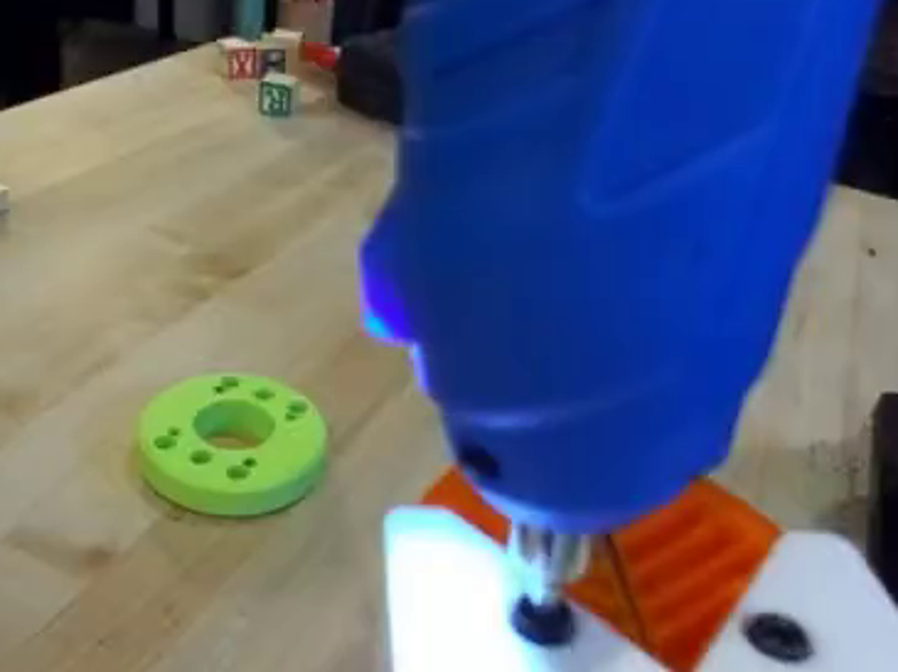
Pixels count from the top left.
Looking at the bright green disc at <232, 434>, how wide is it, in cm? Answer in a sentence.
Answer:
A gripper closing on the bright green disc at <232, 434> needs an opening of about 8.5 cm.
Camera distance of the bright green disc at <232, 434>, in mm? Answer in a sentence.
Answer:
Looking through the camera, the bright green disc at <232, 434> is about 442 mm away.
